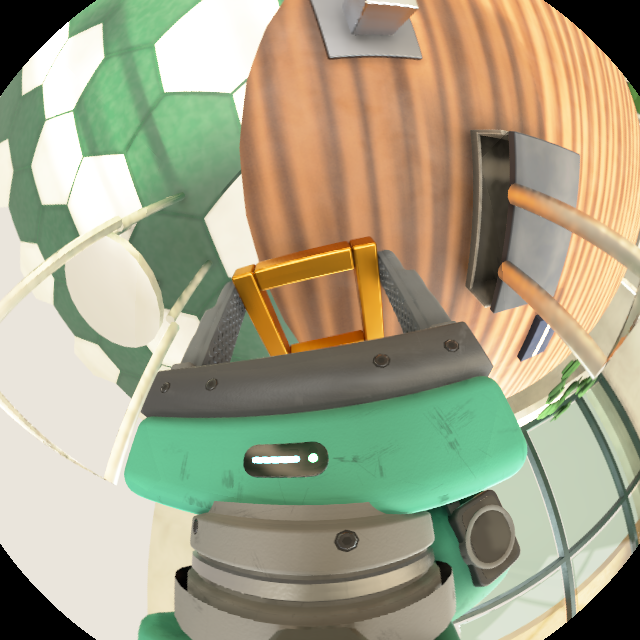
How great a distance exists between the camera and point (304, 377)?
61 millimetres

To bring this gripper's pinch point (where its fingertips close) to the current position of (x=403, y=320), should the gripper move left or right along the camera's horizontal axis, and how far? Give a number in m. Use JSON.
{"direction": "right", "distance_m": 0.047}

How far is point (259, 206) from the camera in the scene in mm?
203

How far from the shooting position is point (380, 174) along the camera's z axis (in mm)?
188

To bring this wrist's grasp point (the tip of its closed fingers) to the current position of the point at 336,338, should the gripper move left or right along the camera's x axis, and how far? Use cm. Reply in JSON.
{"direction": "right", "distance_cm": 2.1}

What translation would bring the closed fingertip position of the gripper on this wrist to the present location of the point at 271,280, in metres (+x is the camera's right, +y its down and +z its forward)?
(-0.021, 0.004, -0.012)

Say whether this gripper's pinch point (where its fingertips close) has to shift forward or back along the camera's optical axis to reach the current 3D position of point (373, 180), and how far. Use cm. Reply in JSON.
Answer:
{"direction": "forward", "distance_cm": 4.1}

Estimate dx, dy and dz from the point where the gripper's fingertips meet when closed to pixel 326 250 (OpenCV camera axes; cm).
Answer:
(1.1, -1.3, -1.8)

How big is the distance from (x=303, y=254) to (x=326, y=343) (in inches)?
2.95

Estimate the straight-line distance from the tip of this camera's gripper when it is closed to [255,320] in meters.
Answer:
0.05

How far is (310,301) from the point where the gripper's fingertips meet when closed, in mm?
124

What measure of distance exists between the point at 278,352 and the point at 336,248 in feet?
0.29

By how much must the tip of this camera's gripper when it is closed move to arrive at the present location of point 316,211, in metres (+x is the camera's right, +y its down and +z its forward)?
(0.004, -0.076, 0.059)

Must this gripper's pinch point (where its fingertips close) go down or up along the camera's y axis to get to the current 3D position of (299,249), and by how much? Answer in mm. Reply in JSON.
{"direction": "up", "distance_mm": 45}

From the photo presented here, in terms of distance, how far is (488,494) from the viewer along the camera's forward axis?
49 millimetres

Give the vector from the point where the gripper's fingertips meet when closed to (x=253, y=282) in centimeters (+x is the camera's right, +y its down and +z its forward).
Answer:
(-3.3, 0.5, -1.2)

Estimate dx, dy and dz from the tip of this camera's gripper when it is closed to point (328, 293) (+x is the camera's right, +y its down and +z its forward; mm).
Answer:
(17, -3, 118)

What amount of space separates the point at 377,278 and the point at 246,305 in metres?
0.09

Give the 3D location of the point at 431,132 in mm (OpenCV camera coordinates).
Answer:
(107, -181, 158)

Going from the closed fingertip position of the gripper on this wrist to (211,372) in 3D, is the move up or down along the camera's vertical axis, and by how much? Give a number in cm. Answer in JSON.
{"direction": "down", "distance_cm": 4.4}
